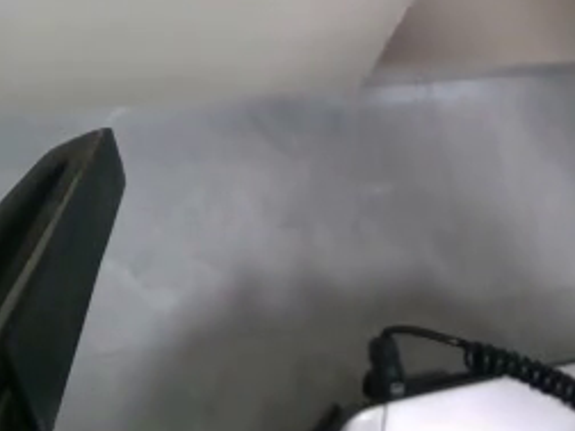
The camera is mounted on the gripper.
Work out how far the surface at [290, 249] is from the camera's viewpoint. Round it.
Close to 32 in.
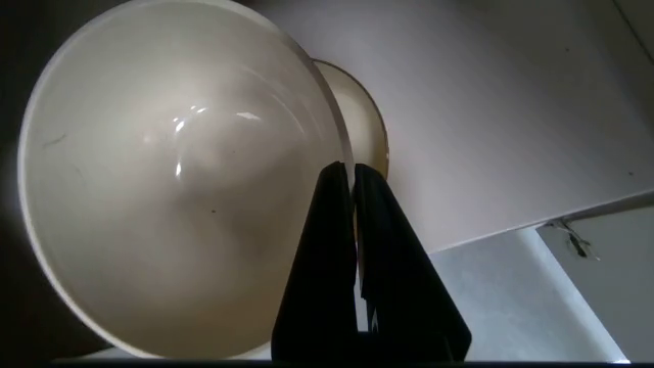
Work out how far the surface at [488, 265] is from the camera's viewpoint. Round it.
Close to 21 in.
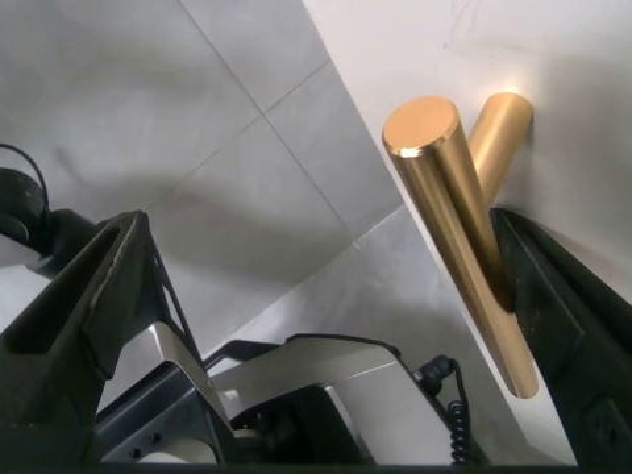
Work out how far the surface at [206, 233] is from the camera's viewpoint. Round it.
Close to 30 in.
